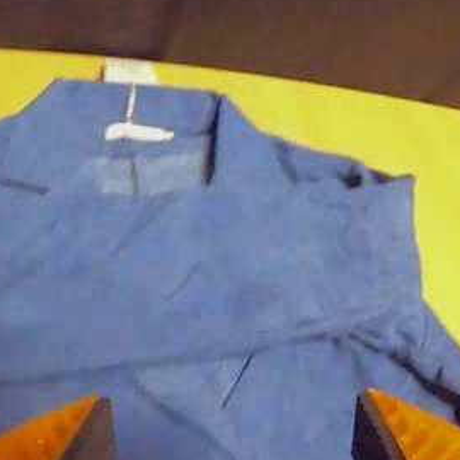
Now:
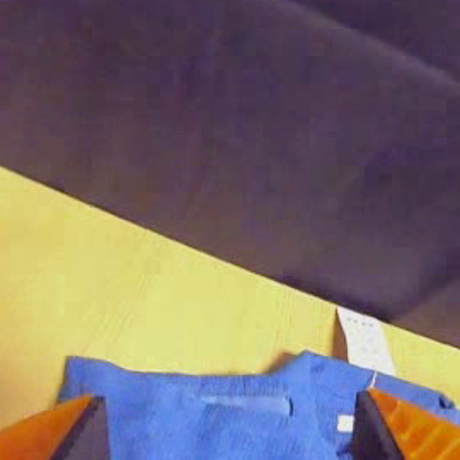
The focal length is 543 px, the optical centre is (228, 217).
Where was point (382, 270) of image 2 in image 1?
[122, 9]
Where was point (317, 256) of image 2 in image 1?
[61, 15]
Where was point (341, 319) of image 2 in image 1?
[108, 66]
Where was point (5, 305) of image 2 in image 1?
out of view
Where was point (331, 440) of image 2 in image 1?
[94, 149]
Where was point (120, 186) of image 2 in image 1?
out of view
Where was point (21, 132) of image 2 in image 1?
out of view
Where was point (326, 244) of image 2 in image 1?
out of view
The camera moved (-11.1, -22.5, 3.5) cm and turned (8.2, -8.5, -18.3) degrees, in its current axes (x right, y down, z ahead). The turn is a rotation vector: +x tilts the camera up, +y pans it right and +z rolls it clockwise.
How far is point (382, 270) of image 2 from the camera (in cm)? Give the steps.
In image 1: (122, 9)
Lens distortion: too large to triangulate
Depth by eye ≈ 48.2 cm
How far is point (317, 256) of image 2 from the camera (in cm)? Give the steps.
In image 1: (61, 15)
Lens distortion: too large to triangulate
Depth by eye ≈ 48.9 cm
